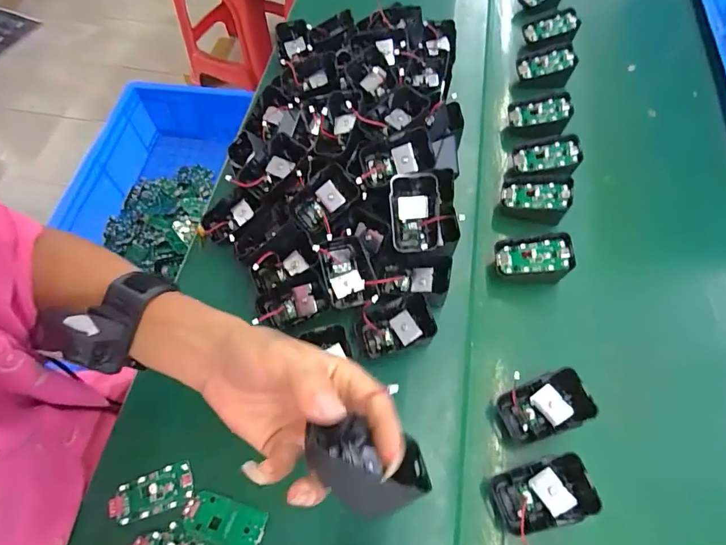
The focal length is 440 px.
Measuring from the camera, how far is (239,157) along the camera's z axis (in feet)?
1.61

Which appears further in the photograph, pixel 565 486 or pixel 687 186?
pixel 687 186

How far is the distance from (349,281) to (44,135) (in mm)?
1846

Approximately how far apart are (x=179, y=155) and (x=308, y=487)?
41.28 inches

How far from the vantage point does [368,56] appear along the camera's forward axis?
47.9cm

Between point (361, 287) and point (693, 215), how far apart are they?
51.7cm

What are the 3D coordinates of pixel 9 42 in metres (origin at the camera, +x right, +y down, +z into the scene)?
(-1.515, -0.986, 1.857)

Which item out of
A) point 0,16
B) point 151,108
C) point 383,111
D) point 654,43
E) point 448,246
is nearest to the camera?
point 448,246

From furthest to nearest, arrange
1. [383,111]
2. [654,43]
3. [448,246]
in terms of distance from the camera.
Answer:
[654,43]
[383,111]
[448,246]

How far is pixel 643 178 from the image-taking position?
1.988 ft

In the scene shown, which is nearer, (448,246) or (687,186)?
(448,246)

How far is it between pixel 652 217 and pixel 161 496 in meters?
0.69

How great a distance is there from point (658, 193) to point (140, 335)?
0.67 m

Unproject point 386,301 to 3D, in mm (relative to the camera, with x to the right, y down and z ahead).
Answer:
(21, 26, 391)

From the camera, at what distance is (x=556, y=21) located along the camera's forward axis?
0.60m

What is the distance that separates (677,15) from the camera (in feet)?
2.25

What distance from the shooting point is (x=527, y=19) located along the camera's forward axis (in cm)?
62.9

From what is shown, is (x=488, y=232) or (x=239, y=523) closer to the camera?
(x=239, y=523)

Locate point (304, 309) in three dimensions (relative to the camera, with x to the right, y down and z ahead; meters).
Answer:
(-0.055, 0.034, 0.405)

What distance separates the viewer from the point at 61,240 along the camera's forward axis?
0.33 m

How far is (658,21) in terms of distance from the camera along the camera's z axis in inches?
27.17

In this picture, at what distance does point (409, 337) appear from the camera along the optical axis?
38.2 cm

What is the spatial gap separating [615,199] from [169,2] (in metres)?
2.13
